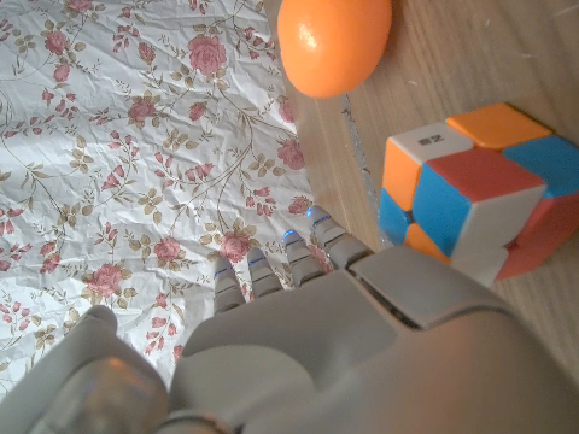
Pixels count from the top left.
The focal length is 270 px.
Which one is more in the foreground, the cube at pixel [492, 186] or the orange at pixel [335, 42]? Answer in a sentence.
When the cube at pixel [492, 186] and the orange at pixel [335, 42] are compared by distance to the camera, the closer is the cube.
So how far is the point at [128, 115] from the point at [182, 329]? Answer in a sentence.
Between the point at [128, 115] and the point at [182, 329], the distance is 42 centimeters.
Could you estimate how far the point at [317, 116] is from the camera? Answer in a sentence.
Relative to the camera, the point at [317, 116] sits at a depth of 40 centimeters.
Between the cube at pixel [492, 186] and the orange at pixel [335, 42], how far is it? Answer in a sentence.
Measured in 3D, the distance from the orange at pixel [335, 42] to the cube at pixel [492, 186] is 12 centimeters.
